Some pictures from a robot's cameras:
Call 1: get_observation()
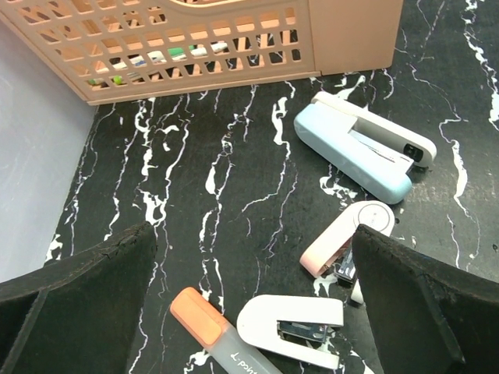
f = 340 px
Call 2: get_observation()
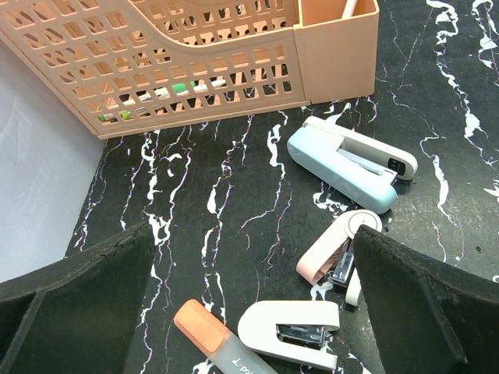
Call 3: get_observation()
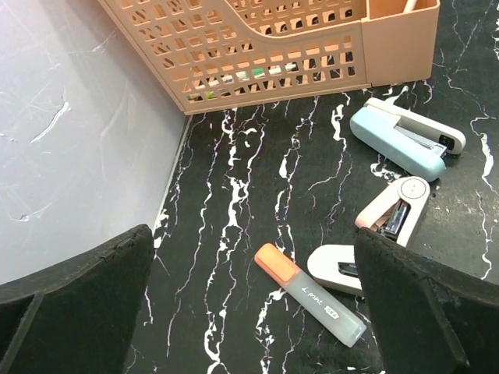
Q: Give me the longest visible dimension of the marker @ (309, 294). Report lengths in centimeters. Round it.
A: 11 cm
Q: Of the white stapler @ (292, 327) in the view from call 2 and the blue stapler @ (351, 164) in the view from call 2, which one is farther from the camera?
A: The blue stapler
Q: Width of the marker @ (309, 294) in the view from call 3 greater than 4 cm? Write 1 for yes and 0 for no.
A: 0
